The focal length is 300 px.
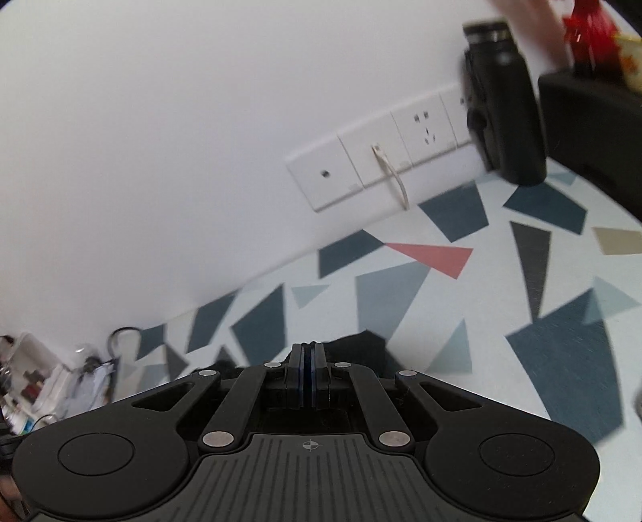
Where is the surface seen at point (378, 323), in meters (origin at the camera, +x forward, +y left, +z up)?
(0.337, -0.084, -0.048)

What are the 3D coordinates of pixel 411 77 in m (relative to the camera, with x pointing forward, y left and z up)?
(0.342, -0.153, 0.290)

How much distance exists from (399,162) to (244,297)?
338 mm

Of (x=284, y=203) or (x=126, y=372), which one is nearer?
(x=284, y=203)

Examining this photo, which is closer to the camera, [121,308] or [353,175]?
[353,175]

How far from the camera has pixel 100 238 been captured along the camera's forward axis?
479 mm

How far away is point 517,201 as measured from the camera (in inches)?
13.36

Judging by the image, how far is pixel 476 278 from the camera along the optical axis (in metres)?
0.304

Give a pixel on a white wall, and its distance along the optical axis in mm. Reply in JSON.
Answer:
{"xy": [161, 140], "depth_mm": 386}

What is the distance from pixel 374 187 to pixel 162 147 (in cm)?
33.4

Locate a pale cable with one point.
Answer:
(394,172)

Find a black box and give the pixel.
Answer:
(594, 121)

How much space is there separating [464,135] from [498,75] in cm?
13.2

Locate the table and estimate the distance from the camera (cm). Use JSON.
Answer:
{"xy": [401, 289], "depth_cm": 35.3}

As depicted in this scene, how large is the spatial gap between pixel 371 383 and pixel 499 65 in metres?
0.412

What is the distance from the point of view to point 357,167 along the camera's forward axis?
1.394 feet

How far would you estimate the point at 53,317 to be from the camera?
23.73 inches

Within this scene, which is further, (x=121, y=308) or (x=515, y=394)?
(x=121, y=308)

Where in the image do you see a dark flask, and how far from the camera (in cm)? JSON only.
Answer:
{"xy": [501, 105], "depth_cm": 29.0}

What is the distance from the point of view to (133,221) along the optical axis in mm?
466

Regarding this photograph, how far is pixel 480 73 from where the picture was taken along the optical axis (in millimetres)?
278

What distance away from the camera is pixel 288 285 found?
1.560ft
